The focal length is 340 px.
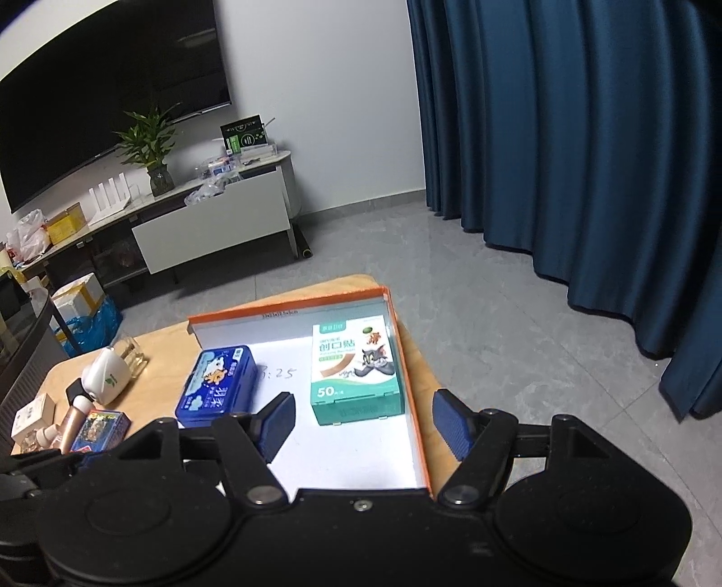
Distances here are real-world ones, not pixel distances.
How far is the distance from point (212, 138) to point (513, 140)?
4.403ft

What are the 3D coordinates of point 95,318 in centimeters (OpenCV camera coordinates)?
(-110.1, 0.2, 104.7)

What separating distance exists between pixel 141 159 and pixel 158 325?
723mm

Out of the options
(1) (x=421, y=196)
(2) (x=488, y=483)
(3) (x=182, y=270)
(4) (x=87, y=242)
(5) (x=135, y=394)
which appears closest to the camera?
(2) (x=488, y=483)

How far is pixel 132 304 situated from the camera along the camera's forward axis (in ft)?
4.492

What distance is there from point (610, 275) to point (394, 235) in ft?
3.189

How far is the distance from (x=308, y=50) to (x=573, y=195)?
4.328 ft

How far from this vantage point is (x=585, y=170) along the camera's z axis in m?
0.748

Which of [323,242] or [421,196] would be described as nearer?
[323,242]

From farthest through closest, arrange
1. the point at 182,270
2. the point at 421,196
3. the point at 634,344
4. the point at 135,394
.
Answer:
the point at 421,196 → the point at 182,270 → the point at 634,344 → the point at 135,394

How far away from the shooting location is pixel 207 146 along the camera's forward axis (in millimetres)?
1356

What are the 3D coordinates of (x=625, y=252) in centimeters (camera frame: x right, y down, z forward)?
(74.3, -18.6, 72.9)

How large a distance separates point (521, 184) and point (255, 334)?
1140 mm

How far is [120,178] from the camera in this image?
3.983 ft

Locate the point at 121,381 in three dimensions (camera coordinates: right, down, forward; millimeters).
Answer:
(-294, 77, 321)

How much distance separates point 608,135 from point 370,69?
1202 mm

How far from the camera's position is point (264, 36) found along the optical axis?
3.615ft

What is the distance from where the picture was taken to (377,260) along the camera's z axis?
4.437 ft

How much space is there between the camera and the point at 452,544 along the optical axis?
0.143ft

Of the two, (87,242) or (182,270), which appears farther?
(182,270)

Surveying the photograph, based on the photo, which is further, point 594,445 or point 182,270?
point 182,270

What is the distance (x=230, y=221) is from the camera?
3.811ft

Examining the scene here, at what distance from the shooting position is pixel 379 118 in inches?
58.86
